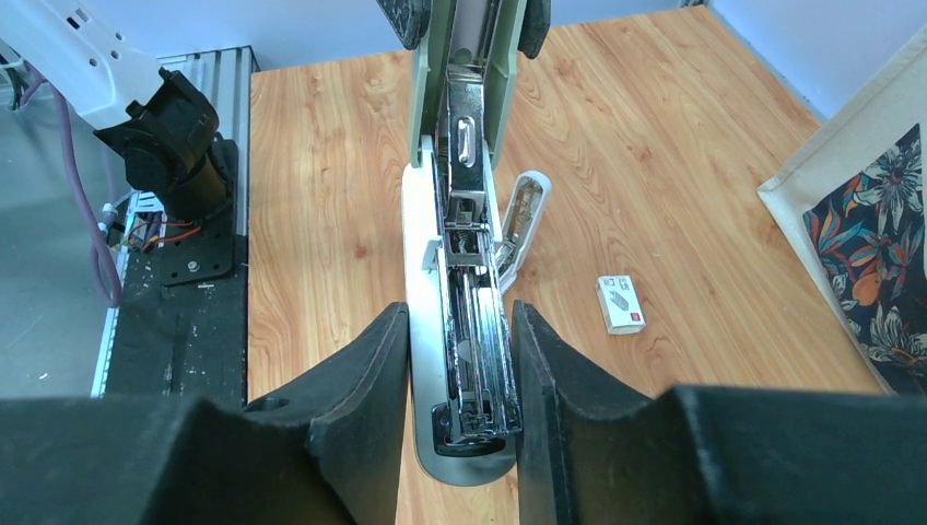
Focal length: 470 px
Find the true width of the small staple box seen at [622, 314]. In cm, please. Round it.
around 4 centimeters

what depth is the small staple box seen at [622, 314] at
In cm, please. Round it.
around 42 centimeters

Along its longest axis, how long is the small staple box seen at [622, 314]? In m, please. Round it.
around 0.06 meters

